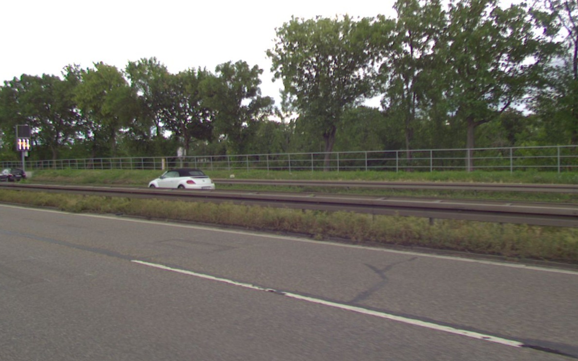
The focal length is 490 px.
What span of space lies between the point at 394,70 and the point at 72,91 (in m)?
46.1

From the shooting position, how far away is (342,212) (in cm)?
1145

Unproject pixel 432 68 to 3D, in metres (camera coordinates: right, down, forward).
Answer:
(10.11, -7.70, 34.15)

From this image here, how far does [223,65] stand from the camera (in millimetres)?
39487

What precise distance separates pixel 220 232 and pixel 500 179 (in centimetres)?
1567

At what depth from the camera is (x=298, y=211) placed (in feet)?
35.1

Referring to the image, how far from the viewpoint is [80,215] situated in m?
15.9

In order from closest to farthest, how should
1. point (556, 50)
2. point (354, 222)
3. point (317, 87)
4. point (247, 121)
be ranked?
point (354, 222) → point (556, 50) → point (317, 87) → point (247, 121)

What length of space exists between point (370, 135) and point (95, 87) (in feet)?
113

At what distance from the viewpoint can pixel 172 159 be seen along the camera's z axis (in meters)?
49.8

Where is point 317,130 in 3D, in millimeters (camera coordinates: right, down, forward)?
(2114, -3718, 36554)

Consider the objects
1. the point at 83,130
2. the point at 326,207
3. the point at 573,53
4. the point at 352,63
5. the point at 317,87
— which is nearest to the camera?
the point at 326,207

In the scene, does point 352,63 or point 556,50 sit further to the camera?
point 352,63

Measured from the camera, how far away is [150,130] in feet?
165

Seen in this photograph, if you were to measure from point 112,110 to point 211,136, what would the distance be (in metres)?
10.3

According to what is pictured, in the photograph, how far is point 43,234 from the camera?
11308 mm

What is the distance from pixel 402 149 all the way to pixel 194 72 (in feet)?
75.4

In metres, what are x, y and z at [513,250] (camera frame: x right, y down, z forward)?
(3.60, 1.08, 7.87)

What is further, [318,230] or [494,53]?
[494,53]

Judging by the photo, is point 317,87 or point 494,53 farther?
point 317,87

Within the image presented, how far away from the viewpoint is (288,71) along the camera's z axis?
33767mm

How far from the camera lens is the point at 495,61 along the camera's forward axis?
2887cm

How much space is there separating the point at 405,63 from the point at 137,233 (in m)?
23.6
